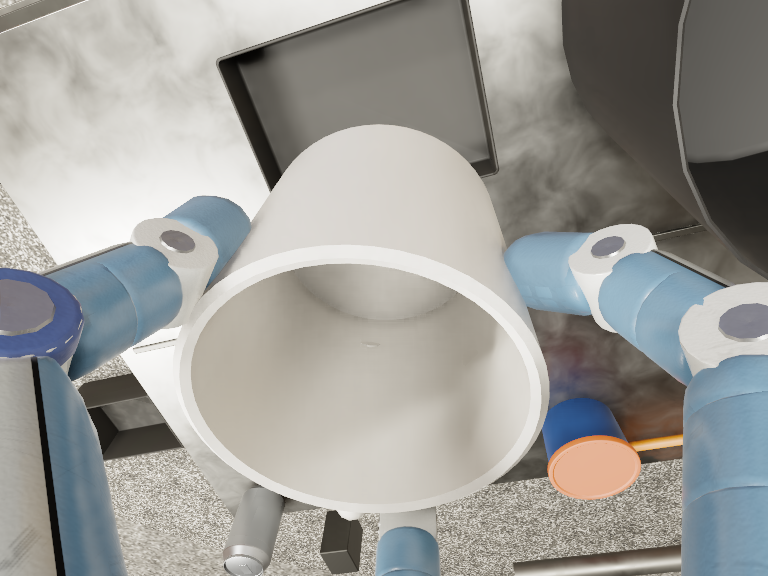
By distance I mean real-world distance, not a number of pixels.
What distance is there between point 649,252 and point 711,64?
1.729 ft

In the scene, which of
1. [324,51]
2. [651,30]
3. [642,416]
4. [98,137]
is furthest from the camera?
[642,416]

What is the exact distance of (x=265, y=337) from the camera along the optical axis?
0.16 metres

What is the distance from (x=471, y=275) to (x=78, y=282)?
0.07m

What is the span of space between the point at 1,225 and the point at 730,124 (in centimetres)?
177.8

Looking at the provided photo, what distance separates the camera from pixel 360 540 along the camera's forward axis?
90.2cm

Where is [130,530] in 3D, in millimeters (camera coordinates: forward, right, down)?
(2259, -1141, 1092)

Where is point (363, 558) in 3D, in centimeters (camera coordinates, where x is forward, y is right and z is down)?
(227.0, -9.3, 122.4)

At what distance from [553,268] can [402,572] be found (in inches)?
3.42

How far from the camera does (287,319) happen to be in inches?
6.95

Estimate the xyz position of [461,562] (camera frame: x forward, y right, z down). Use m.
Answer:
(2.243, 0.346, 1.227)

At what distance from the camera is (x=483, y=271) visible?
0.10m

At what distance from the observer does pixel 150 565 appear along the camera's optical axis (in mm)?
2400

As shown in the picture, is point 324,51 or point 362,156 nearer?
point 362,156

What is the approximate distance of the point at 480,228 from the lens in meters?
0.12

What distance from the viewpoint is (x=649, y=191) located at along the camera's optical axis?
22.30 inches

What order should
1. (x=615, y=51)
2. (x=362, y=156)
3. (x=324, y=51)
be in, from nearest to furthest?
(x=362, y=156), (x=615, y=51), (x=324, y=51)

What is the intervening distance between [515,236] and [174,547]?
2.40 meters

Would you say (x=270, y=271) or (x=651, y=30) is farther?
(x=651, y=30)

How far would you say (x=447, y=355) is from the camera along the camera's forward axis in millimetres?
173

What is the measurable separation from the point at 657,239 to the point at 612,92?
28.5cm

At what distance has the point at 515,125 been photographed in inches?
21.16

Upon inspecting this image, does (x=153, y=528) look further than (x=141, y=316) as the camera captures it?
Yes
